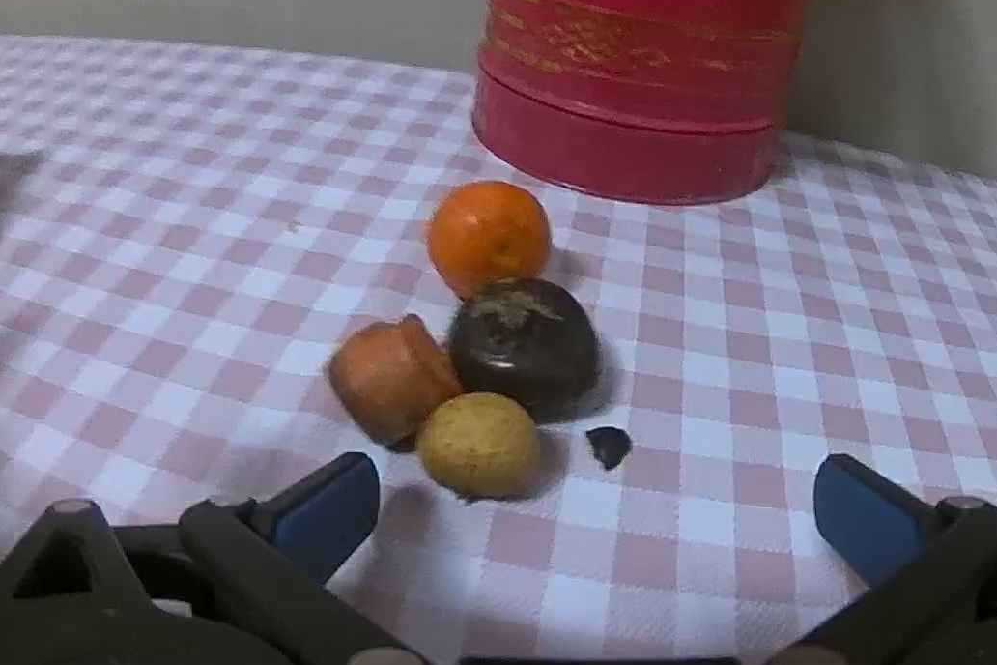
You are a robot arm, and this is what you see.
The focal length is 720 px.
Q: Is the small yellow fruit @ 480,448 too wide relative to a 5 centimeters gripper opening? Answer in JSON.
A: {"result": false}
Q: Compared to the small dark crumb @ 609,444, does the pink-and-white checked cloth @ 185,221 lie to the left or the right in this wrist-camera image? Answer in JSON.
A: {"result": "left"}
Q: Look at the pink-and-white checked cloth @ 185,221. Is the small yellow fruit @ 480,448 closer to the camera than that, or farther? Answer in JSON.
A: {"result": "closer"}
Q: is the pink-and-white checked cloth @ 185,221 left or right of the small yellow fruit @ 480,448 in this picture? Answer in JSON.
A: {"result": "left"}
